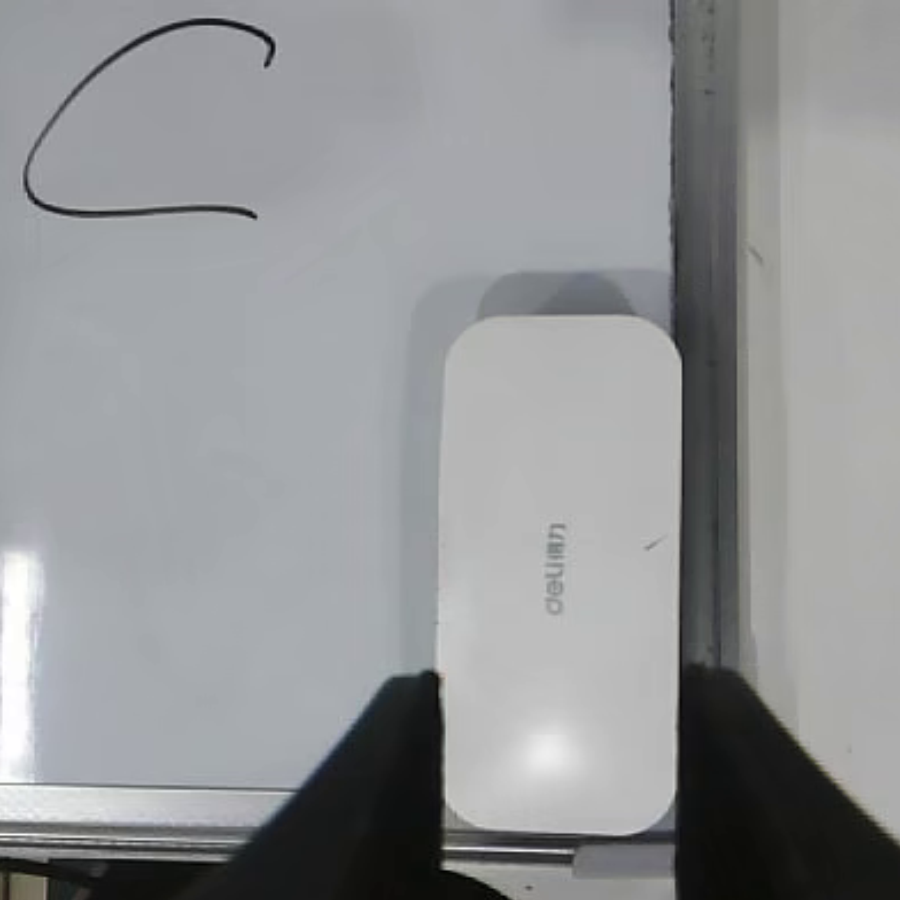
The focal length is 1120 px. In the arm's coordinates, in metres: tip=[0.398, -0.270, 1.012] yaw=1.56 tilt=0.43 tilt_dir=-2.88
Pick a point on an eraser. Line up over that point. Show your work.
Eraser: at (559, 506)
Spot straight below the gripper: (618, 604)
Error right in the image ≈ -0.015 m
Error up in the image ≈ 0.025 m
Image right, in the arm's axes = (cos(yaw), sin(yaw)) = (cos(1.56), sin(1.56)) = (0.011, 1.000)
Image up, in the arm's axes = (-sin(yaw), cos(yaw)) = (-1.000, 0.011)
Move = error right × image right + error up × image up = -0.015 × (0.011, 1.000) + 0.025 × (-1.000, 0.011) = (-0.025, -0.015) m
Goal = tip + move = (0.398, -0.270) + (-0.025, -0.015) = (0.373, -0.285) m
Length of the move = √((-0.025)² + (-0.015)²) = 0.029 m
Lined up already (within 0.02 m)? 0.029 ≥ 0.02, so no
